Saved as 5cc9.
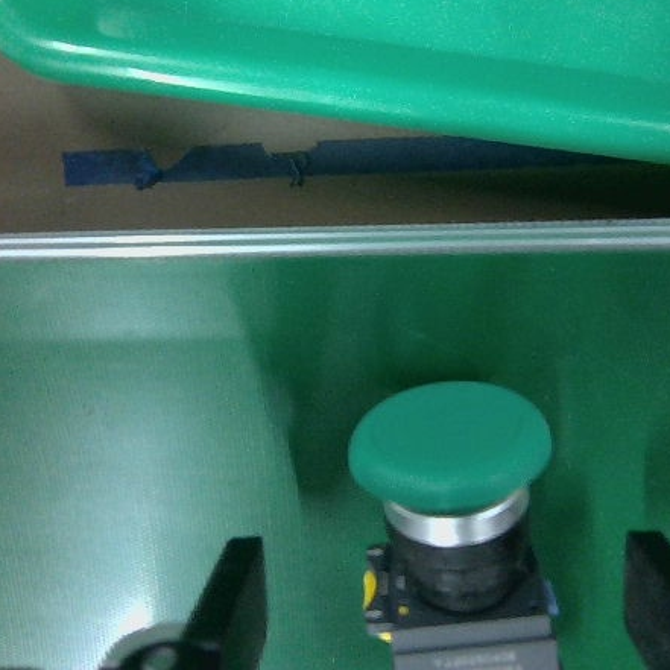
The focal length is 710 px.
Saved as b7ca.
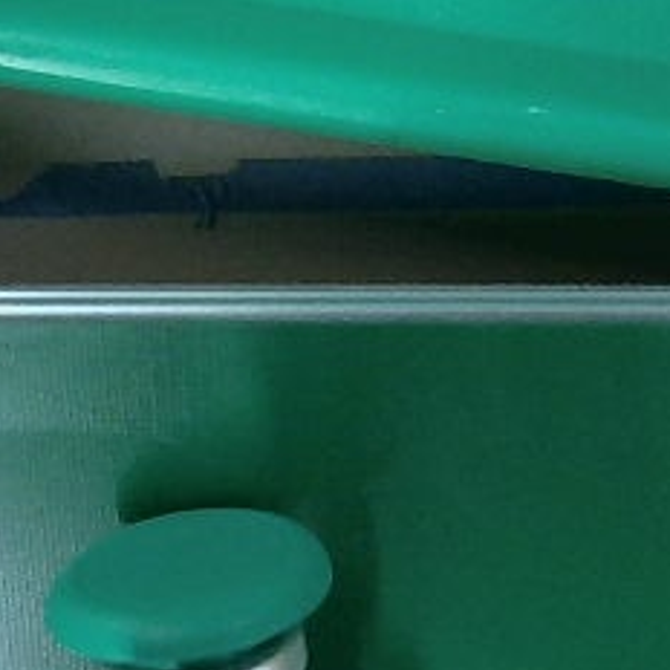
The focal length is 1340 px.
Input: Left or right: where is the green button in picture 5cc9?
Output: right
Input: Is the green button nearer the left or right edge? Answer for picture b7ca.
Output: left
